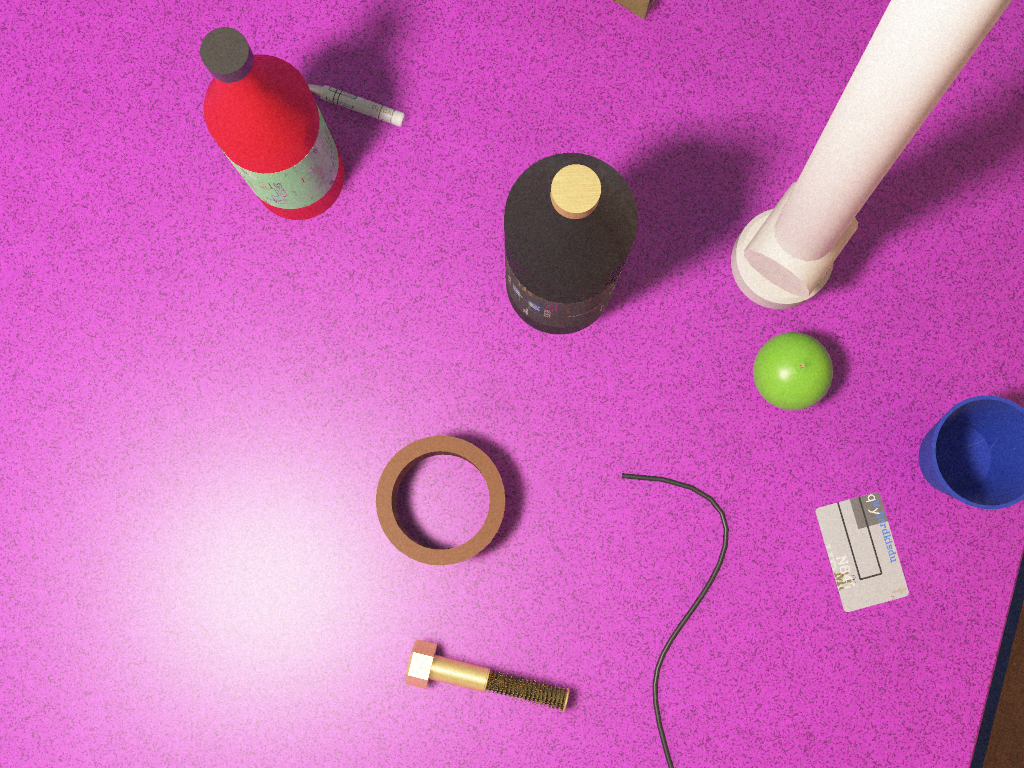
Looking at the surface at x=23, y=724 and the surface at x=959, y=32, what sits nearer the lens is the surface at x=959, y=32.
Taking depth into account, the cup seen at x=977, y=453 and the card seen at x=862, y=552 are 4.8 inches apart.
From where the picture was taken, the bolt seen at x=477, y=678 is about 43.2 inches away.
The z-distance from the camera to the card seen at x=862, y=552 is 44.5 inches.
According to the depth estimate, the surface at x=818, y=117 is 46.1 inches from the camera.
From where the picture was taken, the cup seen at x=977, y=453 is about 44.7 inches away.
